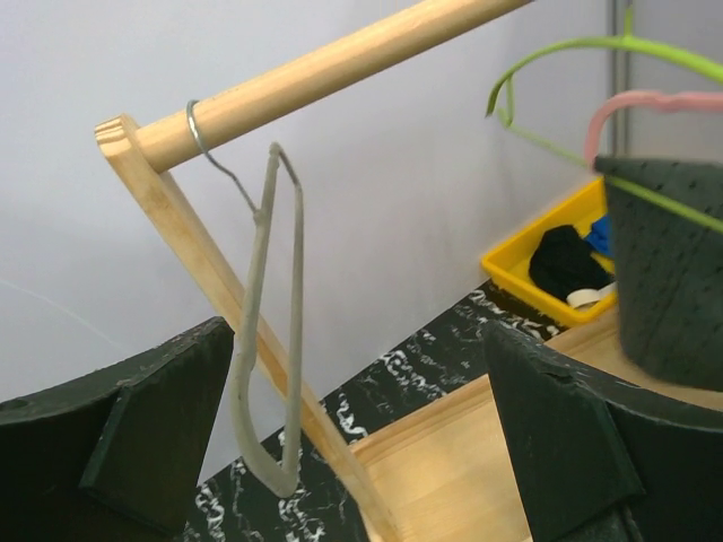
The point at 402,251 to the point at 522,182, how far? [cm] Roughly is fine.
approx 29 centimetres
The point at 19,376 to the point at 362,49, how far? [cm] Roughly is fine.
approx 58 centimetres
The point at 554,181 to the point at 339,403, how far? [cm] Roughly is fine.
approx 61 centimetres
Between the point at 402,251 and the point at 153,364, which is nearer the lens?
That's the point at 153,364.
Compared with the point at 19,376, is the point at 554,181 closer to the camera? Return a boolean.
false
